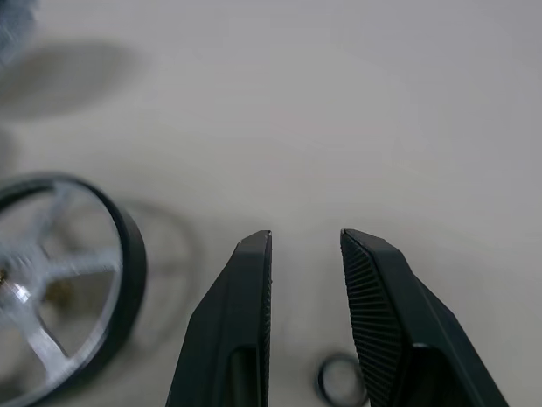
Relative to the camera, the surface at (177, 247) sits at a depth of 5.8 inches.
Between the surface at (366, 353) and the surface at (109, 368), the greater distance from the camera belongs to the surface at (109, 368).
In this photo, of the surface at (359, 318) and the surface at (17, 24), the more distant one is the surface at (17, 24).
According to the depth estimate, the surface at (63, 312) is 5.1 inches from the camera.
